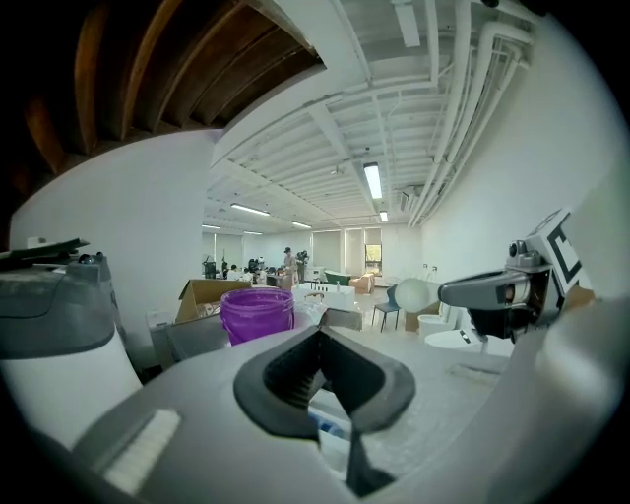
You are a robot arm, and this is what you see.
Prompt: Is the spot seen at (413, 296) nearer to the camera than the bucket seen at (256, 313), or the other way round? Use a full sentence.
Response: Measured from the camera, the closer of the bucket seen at (256, 313) and the spot seen at (413, 296) is the spot seen at (413, 296).

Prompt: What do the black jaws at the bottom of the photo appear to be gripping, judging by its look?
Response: Possibly a white and blue object

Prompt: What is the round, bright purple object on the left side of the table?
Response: It is a purple plastic bucket.

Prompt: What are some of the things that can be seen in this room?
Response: A bucket, cardboard box, chairs, tables, ceiling lights, pipes and a robot gripper

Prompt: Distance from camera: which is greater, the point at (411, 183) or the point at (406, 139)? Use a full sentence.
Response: Looking at the point at (411, 183) and the point at (406, 139), the one further back is the point at (411, 183).

